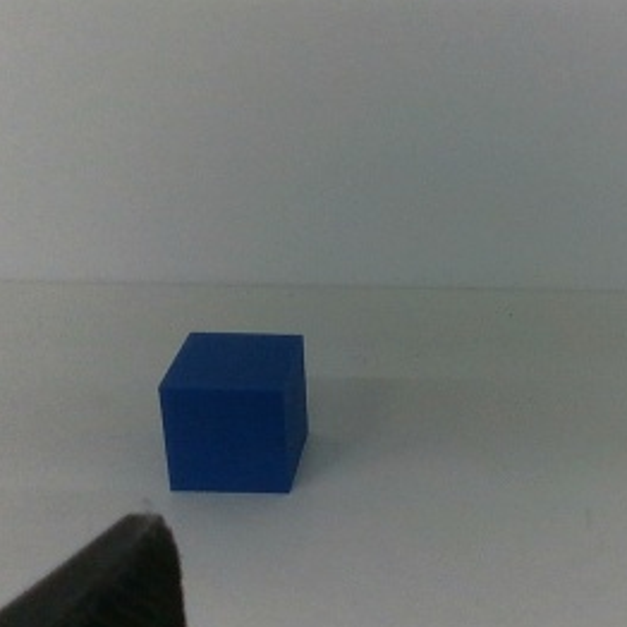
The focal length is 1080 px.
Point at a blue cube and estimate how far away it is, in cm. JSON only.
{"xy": [235, 384], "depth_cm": 43.6}
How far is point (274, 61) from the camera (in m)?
0.602
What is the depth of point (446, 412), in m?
0.525
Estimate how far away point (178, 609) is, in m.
0.116
